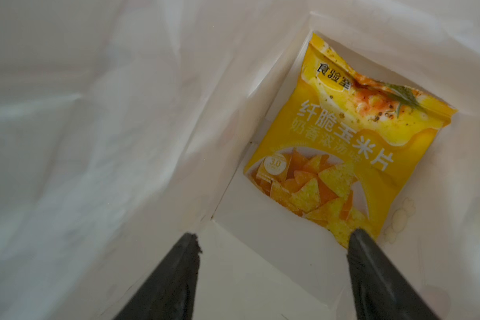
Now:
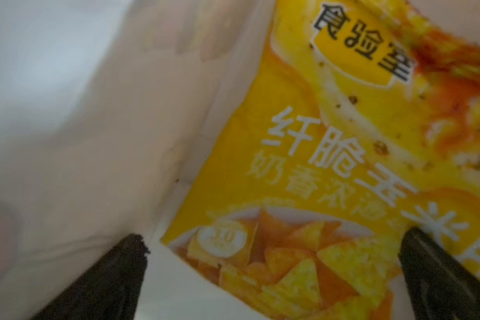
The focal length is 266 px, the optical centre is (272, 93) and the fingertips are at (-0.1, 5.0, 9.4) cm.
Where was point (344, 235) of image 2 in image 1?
[330, 163]
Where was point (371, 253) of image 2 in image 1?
[343, 172]
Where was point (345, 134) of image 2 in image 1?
[329, 111]
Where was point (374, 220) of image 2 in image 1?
[342, 154]
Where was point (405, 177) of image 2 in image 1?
[351, 126]
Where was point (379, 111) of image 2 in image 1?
[340, 100]
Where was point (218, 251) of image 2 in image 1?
[272, 171]
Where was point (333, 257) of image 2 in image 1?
[325, 176]
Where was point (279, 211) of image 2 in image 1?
[301, 149]
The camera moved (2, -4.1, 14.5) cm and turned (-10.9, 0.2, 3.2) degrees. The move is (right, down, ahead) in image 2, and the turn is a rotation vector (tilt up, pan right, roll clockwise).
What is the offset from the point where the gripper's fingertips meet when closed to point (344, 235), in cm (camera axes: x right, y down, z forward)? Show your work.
Same point in image 1: (330, 163)
Lens distortion: small
Corrected for the turn = (330, 163) rotated by (10.9, -0.2, -3.2) degrees = (330, 108)
Parallax in y = 108 - 235 = -127 px
Pixels from centre = 108 - 93 = 15 px
Depth = (focal length * move down - pixels from centre * move ahead) / parallax = (266 * (-4.1) - 15 * 14.5) / (-127) = (-1090.6 - 217.5) / (-127) = -1308.1 / (-127) = 10.3 cm
Right of the camera ~ 2.8 cm
Down from the camera ~ 5.2 cm
From the fingertips = (right, down, depth) - fingertips = (2.8, 5.2, 10.3) - (-0.1, 5.0, 9.4) = (2.9, 0.2, 0.9) cm
If I closed now, would that point be between the fingertips? maybe
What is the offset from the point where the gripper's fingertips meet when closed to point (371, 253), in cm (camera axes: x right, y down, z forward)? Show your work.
Same point in image 1: (343, 172)
Lens distortion: small
Corrected for the turn = (343, 172) rotated by (10.9, -0.2, -3.2) degrees = (342, 115)
Parallax in y = 115 - 253 = -138 px
Pixels from centre = 115 - 93 = 22 px
Depth = (focal length * move down - pixels from centre * move ahead) / parallax = (266 * (-4.1) - 22 * 14.5) / (-138) = (-1090.6 - 319) / (-138) = -1409.6 / (-138) = 10.2 cm
Right of the camera ~ 3.8 cm
Down from the camera ~ 5.8 cm
From the fingertips = (right, down, depth) - fingertips = (3.8, 5.8, 10.2) - (-0.1, 5.0, 9.4) = (3.9, 0.8, 0.8) cm
If I closed now, would that point be between the fingertips? maybe
